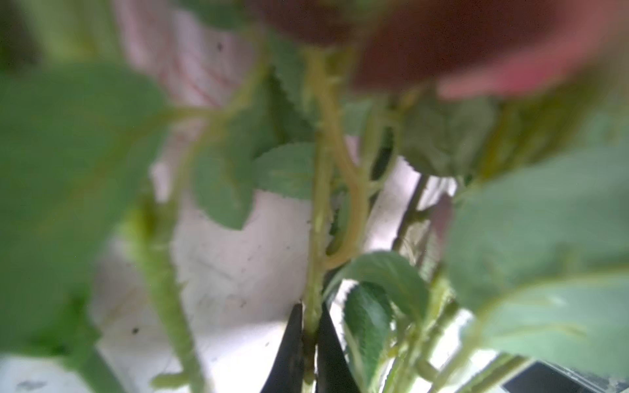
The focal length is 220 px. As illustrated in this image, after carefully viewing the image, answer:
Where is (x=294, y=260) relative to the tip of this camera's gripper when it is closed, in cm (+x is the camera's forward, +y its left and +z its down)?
(-0.7, 0.6, -2.4)

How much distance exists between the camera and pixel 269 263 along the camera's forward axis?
0.082 metres

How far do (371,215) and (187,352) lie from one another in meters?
0.086

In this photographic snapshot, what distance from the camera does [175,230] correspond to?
62 mm

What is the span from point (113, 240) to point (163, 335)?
0.034 m

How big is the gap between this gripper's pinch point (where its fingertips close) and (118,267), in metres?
0.070

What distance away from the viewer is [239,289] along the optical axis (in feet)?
0.259

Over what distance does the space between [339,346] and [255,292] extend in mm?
34

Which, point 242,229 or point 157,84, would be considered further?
point 242,229

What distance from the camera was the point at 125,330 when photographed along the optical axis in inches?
2.49

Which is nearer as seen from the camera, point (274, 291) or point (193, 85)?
point (193, 85)

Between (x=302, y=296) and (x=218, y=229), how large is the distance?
50 mm

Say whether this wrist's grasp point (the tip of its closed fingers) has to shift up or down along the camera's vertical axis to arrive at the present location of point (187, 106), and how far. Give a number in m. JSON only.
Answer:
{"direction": "up", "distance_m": 0.070}

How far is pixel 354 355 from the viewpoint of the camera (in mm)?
84

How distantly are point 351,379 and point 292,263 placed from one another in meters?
0.040

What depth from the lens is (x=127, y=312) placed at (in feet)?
0.204

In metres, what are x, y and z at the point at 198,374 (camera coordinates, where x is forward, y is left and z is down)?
(0.080, 0.041, 0.063)

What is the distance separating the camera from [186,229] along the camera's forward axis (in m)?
0.063

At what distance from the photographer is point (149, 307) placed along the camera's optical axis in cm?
6.5

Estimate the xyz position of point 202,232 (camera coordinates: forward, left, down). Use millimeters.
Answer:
(66, 32, 11)

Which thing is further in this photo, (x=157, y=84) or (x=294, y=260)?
(x=294, y=260)

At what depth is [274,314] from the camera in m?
0.092

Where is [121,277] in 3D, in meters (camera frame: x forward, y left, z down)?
(0.059, 0.050, 0.022)
